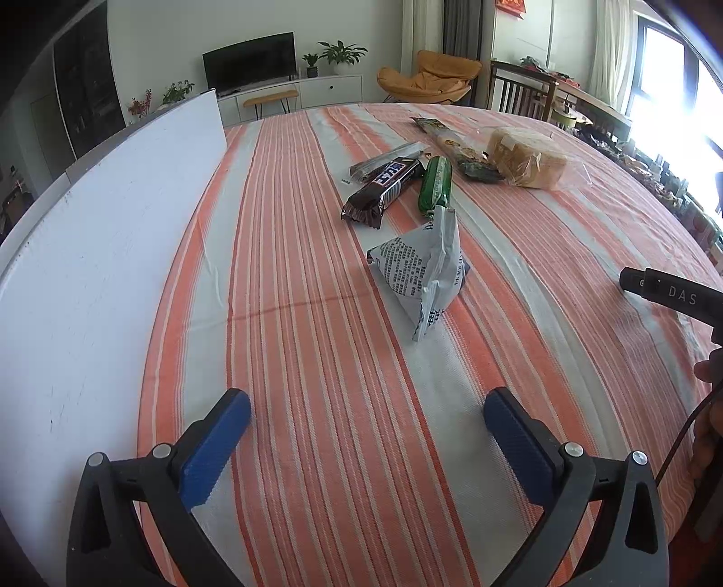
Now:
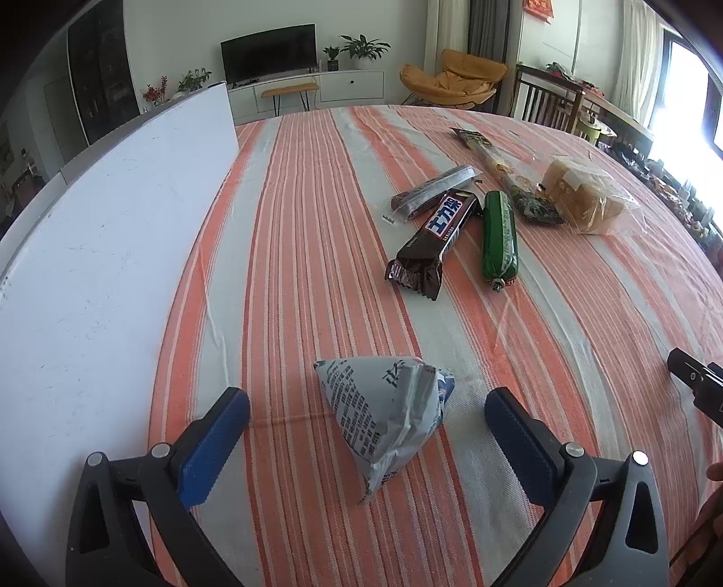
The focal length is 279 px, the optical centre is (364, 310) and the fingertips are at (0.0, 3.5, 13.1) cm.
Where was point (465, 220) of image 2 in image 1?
[407, 176]
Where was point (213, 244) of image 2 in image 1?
[208, 214]
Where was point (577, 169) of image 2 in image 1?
[516, 134]
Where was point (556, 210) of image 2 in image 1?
[497, 169]
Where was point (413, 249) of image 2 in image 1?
[361, 195]
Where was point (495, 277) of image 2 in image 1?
[428, 209]
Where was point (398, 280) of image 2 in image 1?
[349, 216]
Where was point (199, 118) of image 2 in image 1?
[192, 121]
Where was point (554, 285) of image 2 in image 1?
[489, 220]
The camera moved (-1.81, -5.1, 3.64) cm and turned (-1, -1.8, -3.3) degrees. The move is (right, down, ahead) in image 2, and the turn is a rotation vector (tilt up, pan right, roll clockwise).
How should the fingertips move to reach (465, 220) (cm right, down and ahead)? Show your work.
Match in image 1: (407, 176)
Lens distortion: too large to triangulate
Depth by eye ≈ 16.4 cm
Right of the camera ≈ 6.4 cm
Down from the camera ≈ -5.8 cm
From the fingertips = (right, down, depth) − fingertips = (6.4, -5.8, 16.4) − (0.0, 3.5, 13.1) = (6.4, -9.3, 3.3) cm
Would closing now pinch that exact spot? no
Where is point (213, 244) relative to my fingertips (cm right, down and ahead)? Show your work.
Match in image 1: (208, 214)
Lens distortion: too large to triangulate
Depth by eye ≈ 17.4 cm
Right of the camera ≈ -10.8 cm
Down from the camera ≈ -4.7 cm
From the fingertips = (right, down, depth) − fingertips = (-10.8, -4.7, 17.4) − (0.0, 3.5, 13.1) = (-10.8, -8.2, 4.3) cm
Would closing now pinch that exact spot? no
